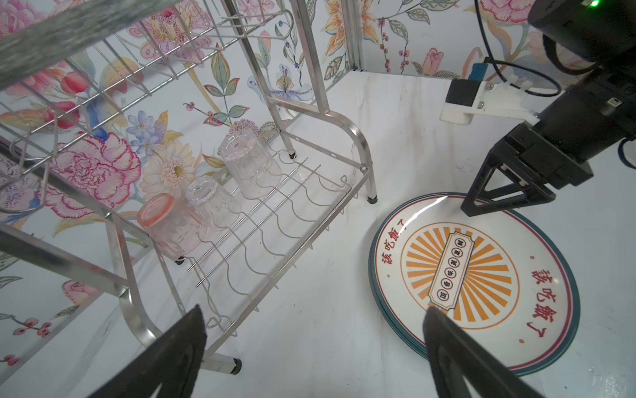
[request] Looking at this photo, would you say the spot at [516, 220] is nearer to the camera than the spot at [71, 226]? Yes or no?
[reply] yes
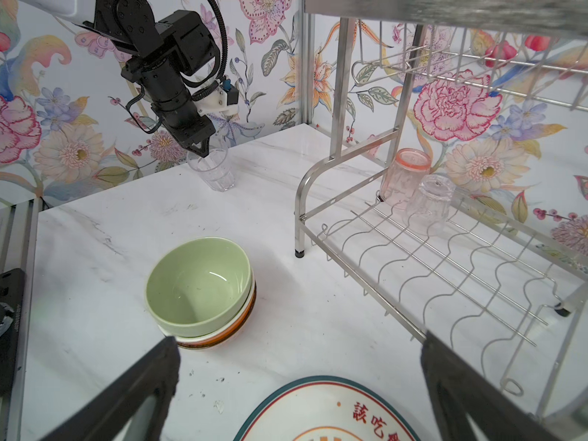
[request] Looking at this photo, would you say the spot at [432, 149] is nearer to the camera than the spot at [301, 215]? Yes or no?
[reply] no
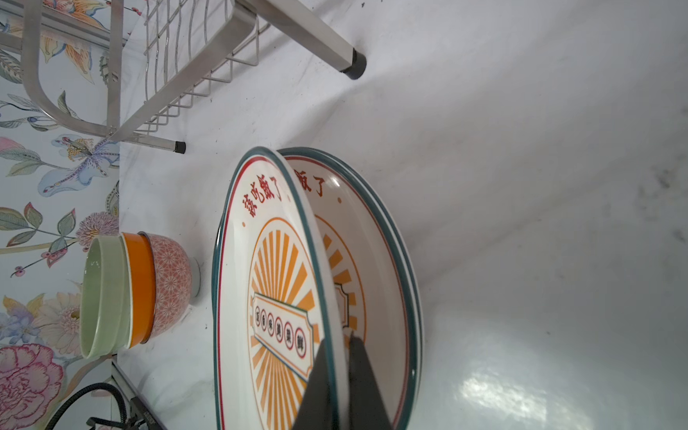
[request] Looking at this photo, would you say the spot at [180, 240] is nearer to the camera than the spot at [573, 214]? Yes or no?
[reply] no
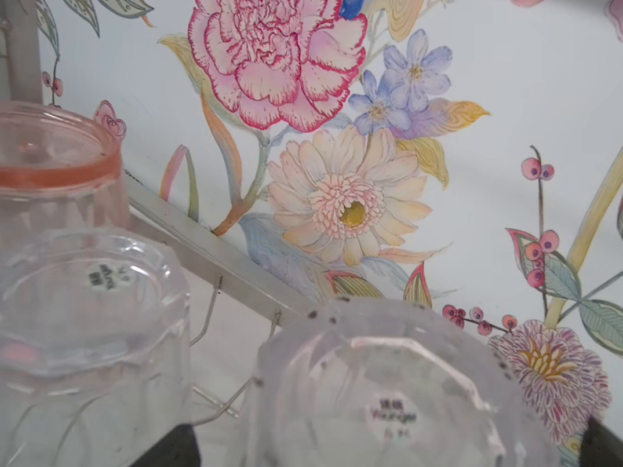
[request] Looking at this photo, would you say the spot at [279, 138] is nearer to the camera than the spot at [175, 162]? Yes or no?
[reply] yes
